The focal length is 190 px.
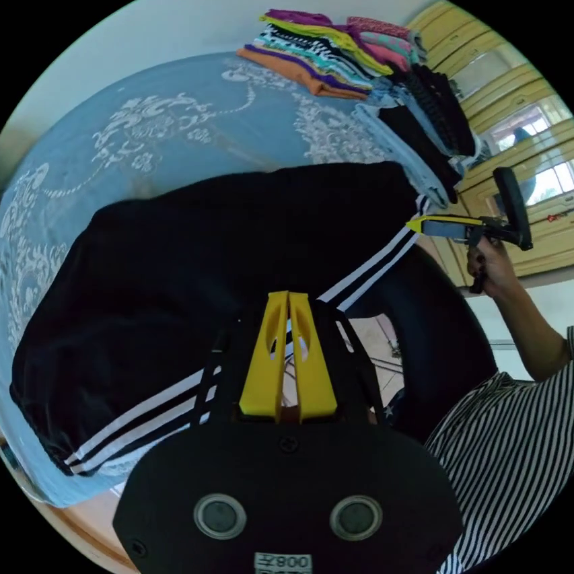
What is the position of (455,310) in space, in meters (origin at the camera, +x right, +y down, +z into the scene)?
(0.487, 0.058, 0.413)

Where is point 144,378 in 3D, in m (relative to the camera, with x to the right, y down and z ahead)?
(-0.282, 0.173, 0.278)

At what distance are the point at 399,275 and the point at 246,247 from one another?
480mm

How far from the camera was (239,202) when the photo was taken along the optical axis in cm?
38.5

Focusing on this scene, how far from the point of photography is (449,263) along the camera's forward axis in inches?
82.54

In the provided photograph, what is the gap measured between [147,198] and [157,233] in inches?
6.13

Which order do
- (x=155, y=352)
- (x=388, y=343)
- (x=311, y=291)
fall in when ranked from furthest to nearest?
(x=388, y=343) > (x=311, y=291) > (x=155, y=352)

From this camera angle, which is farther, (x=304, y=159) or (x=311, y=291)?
(x=304, y=159)

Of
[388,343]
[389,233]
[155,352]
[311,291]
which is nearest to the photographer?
[155,352]

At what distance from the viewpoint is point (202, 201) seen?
36.3 centimetres

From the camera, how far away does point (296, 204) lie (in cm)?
43.8

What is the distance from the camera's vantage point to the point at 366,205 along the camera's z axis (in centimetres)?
51.5

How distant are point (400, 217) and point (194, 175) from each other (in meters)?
0.638

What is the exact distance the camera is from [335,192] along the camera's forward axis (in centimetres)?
48.6

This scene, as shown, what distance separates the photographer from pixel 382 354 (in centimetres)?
156.6

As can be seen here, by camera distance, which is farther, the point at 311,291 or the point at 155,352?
the point at 311,291

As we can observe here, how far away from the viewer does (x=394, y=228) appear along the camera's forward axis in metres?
0.528

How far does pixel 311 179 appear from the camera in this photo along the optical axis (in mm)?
469

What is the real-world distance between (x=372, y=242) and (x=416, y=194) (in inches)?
14.28

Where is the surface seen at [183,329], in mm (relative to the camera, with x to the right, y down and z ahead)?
(-198, 78, 322)

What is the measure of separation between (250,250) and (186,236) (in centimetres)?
13.6

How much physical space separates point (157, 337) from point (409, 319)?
0.669m

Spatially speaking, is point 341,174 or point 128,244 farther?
point 341,174
